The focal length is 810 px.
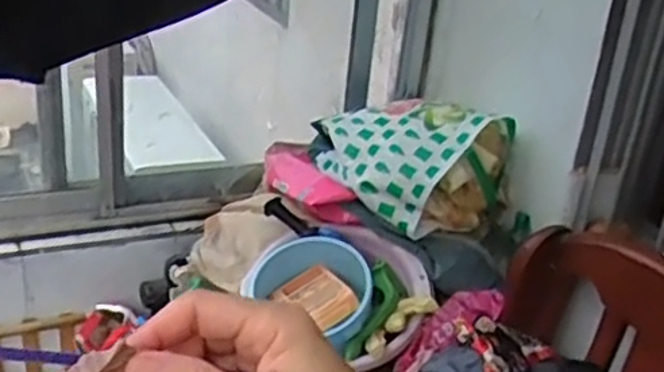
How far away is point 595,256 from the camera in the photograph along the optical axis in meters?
1.272

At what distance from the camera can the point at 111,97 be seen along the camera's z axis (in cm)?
152.8

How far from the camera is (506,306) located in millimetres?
1492

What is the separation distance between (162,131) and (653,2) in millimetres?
1486

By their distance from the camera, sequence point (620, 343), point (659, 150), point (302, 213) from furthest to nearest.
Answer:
point (302, 213) > point (659, 150) > point (620, 343)

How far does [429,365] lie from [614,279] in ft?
1.110

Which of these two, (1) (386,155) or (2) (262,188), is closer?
(1) (386,155)

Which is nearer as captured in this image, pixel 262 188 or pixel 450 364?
pixel 450 364

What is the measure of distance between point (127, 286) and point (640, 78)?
1051mm

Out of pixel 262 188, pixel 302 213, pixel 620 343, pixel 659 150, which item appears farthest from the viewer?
pixel 262 188

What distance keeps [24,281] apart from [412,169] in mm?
781

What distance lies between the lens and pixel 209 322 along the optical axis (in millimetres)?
359

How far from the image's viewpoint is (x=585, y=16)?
1335 mm

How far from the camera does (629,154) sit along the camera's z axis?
1374mm

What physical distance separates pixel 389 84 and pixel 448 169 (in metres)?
0.467

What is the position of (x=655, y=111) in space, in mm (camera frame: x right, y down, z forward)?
(546, -127, 1357)

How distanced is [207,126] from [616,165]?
5.765 ft

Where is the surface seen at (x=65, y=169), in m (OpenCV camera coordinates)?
(-0.507, -0.032, 1.568)

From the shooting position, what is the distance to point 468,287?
1.533m

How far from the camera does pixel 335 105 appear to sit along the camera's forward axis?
1873 millimetres

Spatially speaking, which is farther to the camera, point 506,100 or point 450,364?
point 506,100

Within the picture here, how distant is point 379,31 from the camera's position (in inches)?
73.98

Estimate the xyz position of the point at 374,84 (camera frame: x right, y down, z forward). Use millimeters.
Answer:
(99, -237, 1888)
